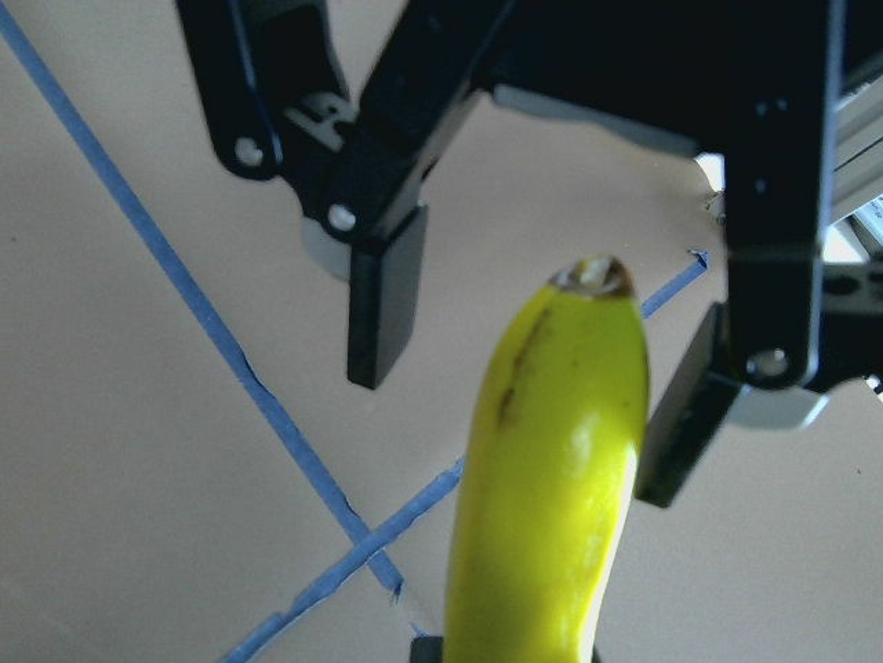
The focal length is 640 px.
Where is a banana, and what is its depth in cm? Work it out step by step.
Pixel: (559, 417)
Endpoints: (468, 448), (632, 479)
Apparent size = sqrt((632 - 468)^2 + (479 - 448)^2) = 167 px
Actual size ≈ 3.0 cm
Distance from the camera = focal length * actual size / apparent size = 640 * 3.0 / 167 = 11.5 cm
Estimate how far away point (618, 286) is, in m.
0.12
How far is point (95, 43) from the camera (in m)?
0.35
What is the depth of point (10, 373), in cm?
26.8
